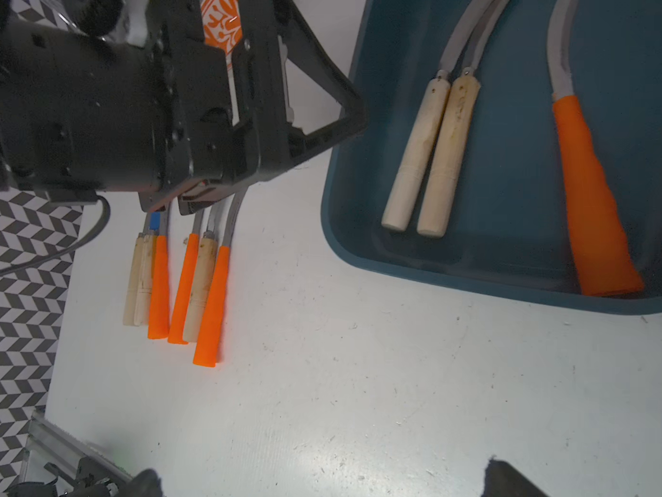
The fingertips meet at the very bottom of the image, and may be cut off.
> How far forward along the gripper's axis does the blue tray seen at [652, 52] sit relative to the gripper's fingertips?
20.9 cm
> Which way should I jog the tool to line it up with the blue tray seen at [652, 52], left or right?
Right
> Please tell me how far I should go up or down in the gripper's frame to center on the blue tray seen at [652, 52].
Up: 12.8 cm
